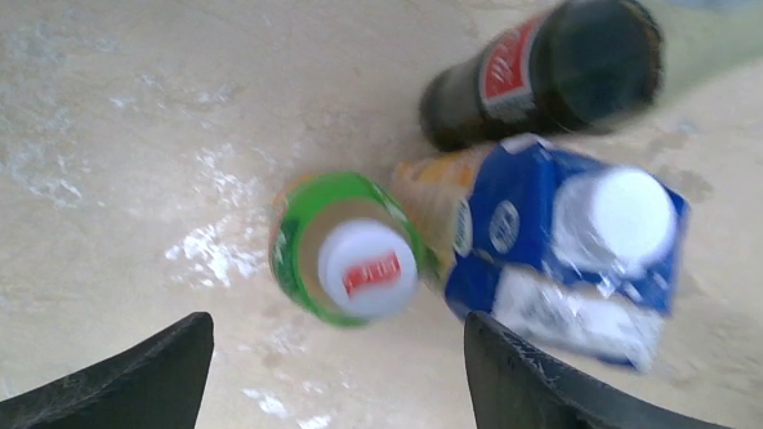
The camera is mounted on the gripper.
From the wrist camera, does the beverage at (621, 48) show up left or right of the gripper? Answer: Aligning the TCP with the beverage at (621, 48) requires a shift to the right.
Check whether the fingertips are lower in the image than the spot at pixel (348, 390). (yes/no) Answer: No.
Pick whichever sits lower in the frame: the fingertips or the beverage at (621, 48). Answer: In the frame, the fingertips appear lower than the beverage at (621, 48).
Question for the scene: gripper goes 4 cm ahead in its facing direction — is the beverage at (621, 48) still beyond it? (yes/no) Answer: Yes.
